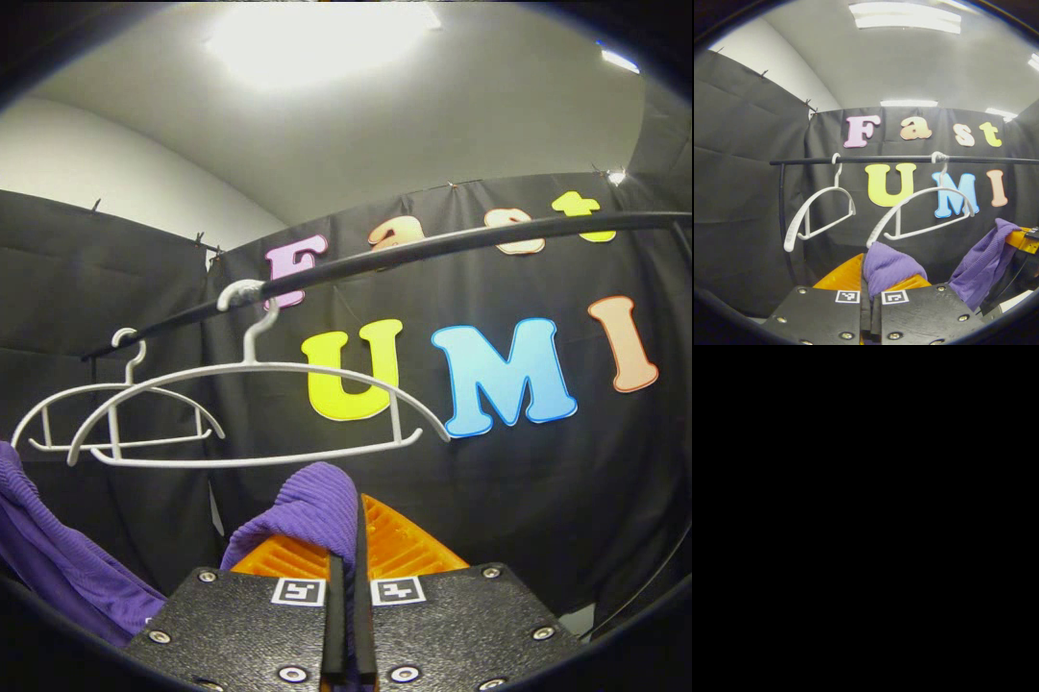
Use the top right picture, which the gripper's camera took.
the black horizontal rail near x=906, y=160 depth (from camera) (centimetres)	36.4
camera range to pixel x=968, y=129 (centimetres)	97.0
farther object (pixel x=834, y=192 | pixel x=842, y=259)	pixel x=834, y=192
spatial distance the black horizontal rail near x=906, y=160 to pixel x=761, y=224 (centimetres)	92.4
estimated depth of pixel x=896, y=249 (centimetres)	71.7
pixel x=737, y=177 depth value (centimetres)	64.5
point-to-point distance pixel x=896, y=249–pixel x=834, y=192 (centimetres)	55.9
